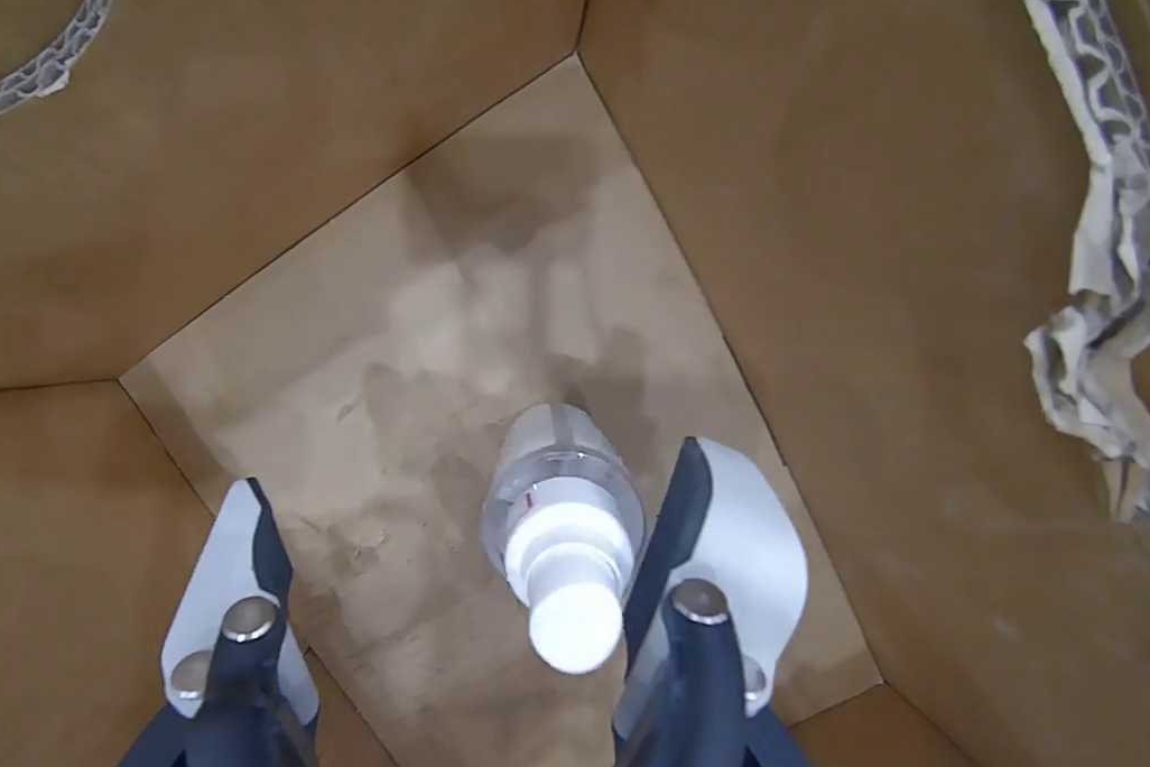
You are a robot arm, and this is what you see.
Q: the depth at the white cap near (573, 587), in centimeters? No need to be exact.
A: Close to 9 centimeters.
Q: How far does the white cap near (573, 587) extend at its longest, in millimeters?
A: Maybe 20 millimeters.
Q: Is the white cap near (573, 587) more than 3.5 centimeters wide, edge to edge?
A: nope
